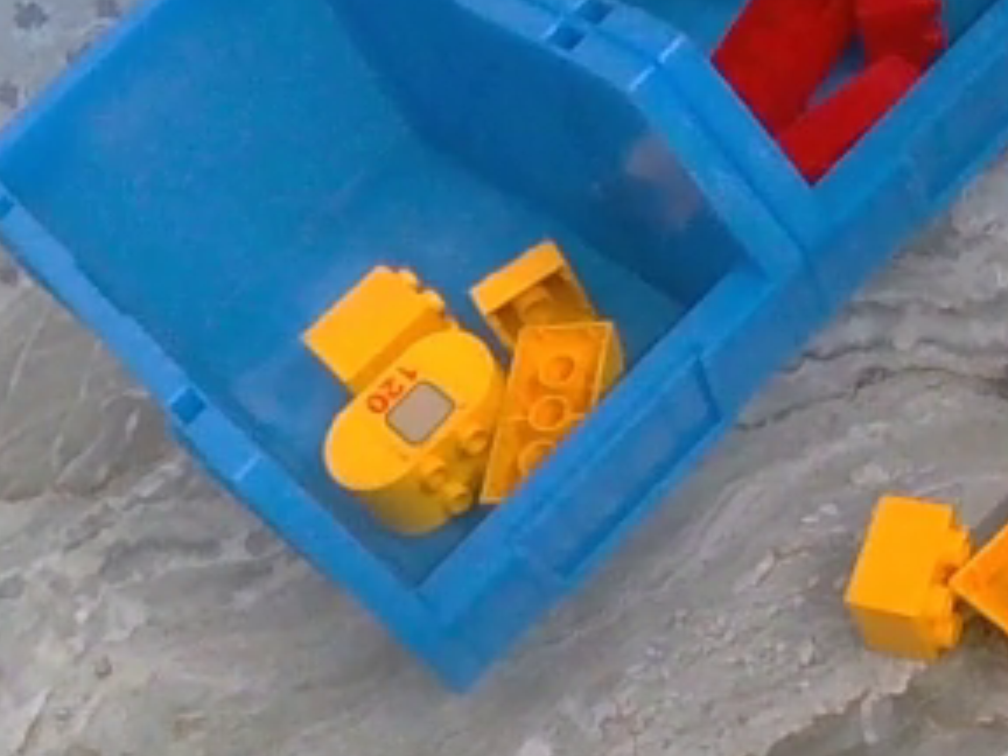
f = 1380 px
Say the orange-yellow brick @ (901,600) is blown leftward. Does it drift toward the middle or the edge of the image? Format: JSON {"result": "the middle"}
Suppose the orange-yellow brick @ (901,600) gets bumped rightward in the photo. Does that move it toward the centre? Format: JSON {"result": "no"}
